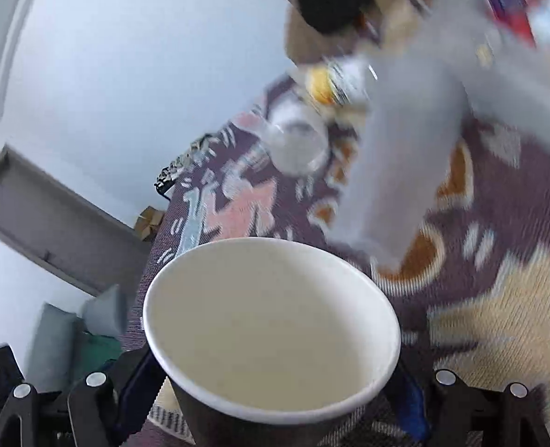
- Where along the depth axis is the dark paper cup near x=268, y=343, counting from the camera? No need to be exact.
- Maybe 9 cm.
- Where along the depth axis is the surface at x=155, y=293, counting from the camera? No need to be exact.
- Maybe 9 cm.
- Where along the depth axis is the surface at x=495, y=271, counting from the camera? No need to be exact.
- Maybe 13 cm.
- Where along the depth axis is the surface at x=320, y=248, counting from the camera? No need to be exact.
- Maybe 25 cm.
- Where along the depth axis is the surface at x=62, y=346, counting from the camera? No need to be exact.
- Maybe 148 cm.
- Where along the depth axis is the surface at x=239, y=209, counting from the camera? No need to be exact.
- Maybe 40 cm.
